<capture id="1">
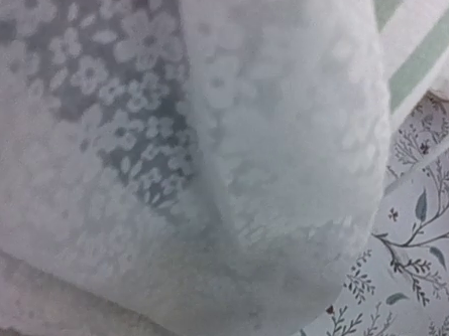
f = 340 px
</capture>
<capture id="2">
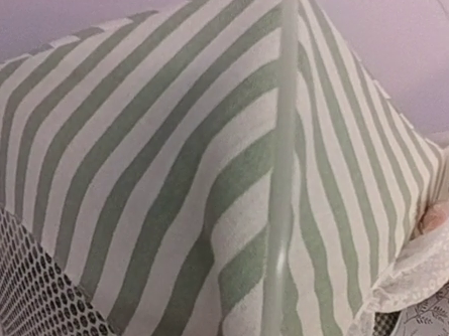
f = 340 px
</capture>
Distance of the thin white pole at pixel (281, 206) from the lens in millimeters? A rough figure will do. Approximately 86 millimeters
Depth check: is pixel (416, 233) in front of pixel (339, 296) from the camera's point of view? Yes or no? No
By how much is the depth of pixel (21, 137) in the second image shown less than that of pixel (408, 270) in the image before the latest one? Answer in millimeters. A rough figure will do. 75 millimeters
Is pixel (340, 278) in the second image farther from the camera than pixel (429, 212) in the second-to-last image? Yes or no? No
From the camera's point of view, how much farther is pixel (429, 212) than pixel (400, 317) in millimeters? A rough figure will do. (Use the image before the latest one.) Approximately 45 millimeters
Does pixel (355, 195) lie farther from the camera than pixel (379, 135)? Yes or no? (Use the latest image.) No
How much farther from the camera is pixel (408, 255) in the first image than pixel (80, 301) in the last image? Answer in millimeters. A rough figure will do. 88 millimeters
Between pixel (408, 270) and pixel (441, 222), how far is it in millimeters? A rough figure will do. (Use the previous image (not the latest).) Approximately 64 millimeters
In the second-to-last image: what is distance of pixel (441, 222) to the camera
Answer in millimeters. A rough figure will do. Approximately 254 millimeters
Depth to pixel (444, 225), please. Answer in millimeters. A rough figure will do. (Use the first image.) Approximately 254 millimeters
